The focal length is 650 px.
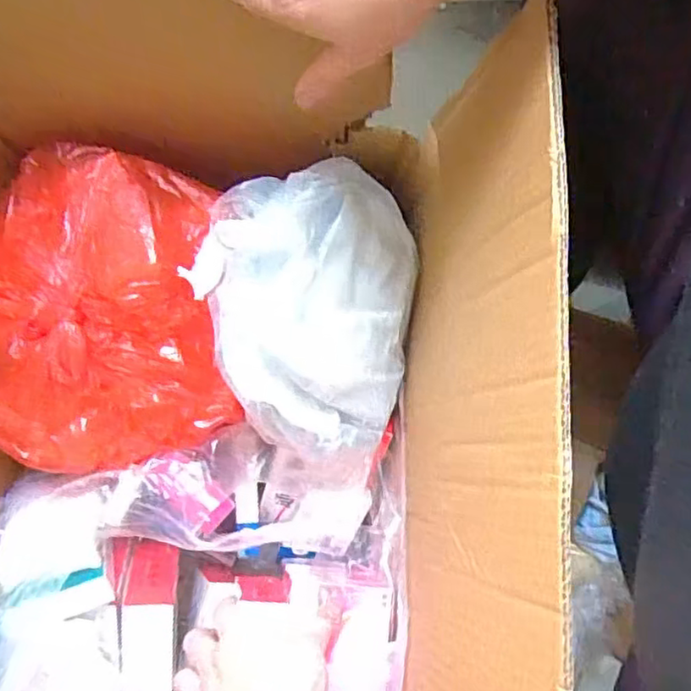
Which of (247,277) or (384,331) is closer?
(247,277)

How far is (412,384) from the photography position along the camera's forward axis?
54.6 cm

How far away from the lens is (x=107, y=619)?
0.539m

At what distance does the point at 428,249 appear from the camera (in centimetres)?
52.3

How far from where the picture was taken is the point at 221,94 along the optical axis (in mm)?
550

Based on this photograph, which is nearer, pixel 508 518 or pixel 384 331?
pixel 508 518

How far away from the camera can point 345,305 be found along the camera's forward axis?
1.659ft

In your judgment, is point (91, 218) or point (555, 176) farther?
point (91, 218)

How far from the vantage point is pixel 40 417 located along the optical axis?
51.6cm

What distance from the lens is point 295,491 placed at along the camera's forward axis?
625mm

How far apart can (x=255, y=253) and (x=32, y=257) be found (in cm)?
19.4

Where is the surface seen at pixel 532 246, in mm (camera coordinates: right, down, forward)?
(101, -53, 353)

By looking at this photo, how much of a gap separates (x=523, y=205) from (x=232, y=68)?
0.290 meters

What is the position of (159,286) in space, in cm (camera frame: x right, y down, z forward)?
(-14.5, -4.6, 50.8)

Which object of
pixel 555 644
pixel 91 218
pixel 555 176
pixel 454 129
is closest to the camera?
pixel 555 644

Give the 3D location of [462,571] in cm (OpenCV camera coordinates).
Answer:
(7.0, 13.5, 39.0)

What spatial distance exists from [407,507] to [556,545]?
0.736ft

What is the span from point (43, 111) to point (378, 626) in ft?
1.692

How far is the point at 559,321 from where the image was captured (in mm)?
325

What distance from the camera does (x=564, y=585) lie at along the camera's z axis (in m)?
0.300

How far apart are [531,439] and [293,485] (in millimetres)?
331

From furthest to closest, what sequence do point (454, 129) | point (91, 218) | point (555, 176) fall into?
1. point (91, 218)
2. point (454, 129)
3. point (555, 176)

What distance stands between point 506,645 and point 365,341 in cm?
25.1
